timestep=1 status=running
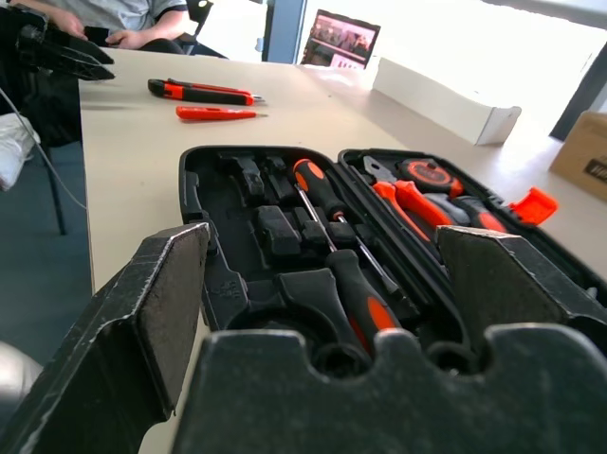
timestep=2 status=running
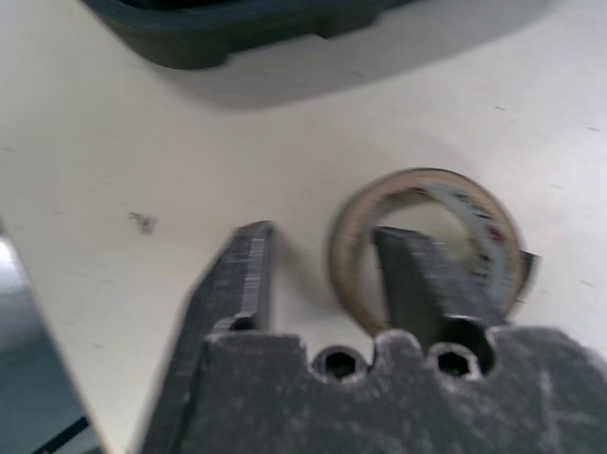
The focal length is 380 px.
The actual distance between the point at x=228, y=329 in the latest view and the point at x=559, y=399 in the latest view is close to 4.8 centimeters.
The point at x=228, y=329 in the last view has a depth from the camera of 6.1 centimeters.
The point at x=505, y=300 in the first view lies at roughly 7.1 centimeters from the camera.
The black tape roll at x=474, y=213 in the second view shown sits 10.5 centimeters from the camera.
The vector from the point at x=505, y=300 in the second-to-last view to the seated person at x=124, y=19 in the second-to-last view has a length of 161.4 centimeters.
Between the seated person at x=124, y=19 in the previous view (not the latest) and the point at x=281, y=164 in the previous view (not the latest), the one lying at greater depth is the seated person at x=124, y=19 in the previous view (not the latest).
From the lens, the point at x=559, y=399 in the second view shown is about 4.8 centimeters away.
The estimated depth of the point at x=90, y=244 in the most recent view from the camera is 10.2 centimeters.
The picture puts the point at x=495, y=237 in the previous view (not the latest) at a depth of 7.5 centimeters.
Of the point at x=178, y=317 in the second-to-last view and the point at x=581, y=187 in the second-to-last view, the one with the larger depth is the point at x=581, y=187 in the second-to-last view.
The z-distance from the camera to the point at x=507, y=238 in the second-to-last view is 7.4 centimeters.
